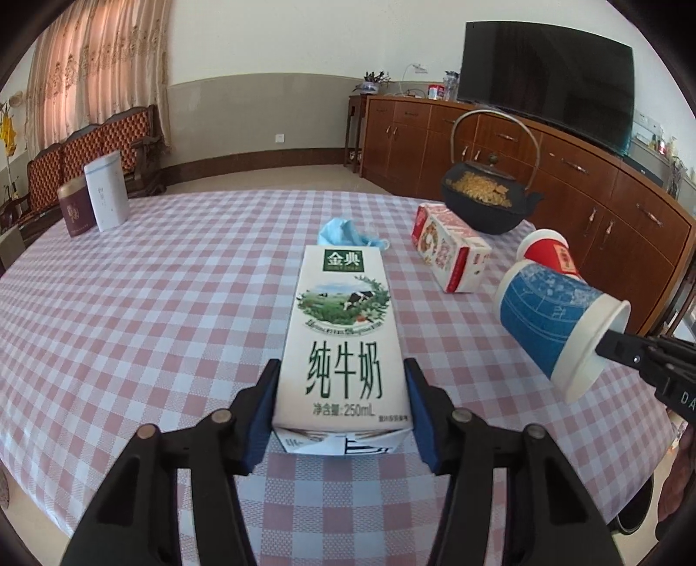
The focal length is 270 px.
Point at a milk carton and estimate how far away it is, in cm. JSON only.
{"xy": [342, 399], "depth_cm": 9.6}
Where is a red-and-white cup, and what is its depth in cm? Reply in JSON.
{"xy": [544, 246], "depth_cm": 22.6}
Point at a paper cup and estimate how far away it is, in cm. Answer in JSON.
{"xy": [554, 315], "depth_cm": 10.9}
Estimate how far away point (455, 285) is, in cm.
22.7
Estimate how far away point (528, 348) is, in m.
0.127
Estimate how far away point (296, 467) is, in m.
0.116
